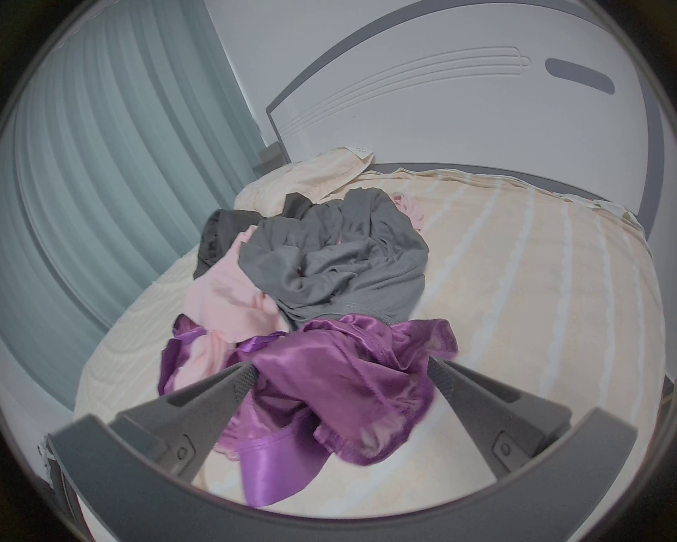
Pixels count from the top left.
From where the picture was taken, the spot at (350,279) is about 19.7 cm away.
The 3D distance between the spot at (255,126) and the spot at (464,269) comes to 149.8 cm.
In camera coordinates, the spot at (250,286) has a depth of 20.5 cm.
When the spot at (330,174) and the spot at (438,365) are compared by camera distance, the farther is the spot at (330,174).
